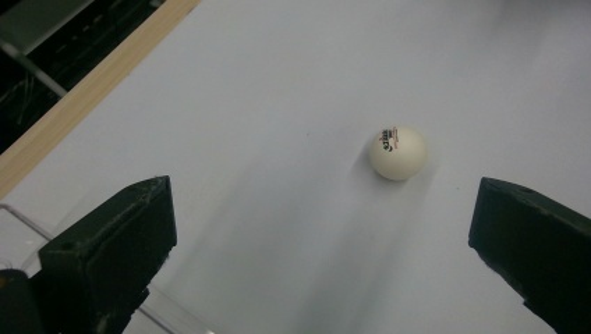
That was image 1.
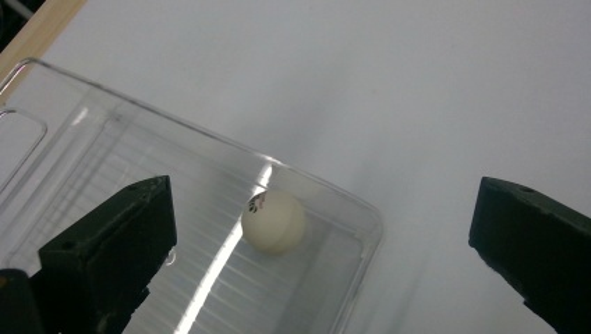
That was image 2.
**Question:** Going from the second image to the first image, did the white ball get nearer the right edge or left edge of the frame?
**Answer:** right edge

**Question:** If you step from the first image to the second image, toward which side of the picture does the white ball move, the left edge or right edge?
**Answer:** left edge

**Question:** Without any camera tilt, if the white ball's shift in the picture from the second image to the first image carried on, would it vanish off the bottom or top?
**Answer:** top

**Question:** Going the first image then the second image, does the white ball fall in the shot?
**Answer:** yes

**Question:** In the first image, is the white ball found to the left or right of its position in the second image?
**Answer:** right

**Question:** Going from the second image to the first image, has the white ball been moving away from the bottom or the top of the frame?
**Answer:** the bottom

